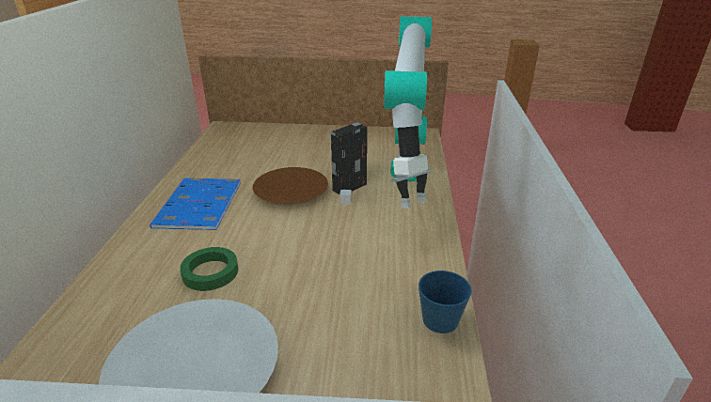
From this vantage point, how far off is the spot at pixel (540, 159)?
108.3 cm.
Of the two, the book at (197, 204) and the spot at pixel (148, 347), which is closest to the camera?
The spot at pixel (148, 347).
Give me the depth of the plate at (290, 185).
127.8 cm.
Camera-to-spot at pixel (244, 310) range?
85.7 cm.
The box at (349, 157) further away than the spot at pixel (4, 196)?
Yes.
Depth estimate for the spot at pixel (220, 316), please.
85.4 cm.
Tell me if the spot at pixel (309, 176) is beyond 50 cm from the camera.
Yes.
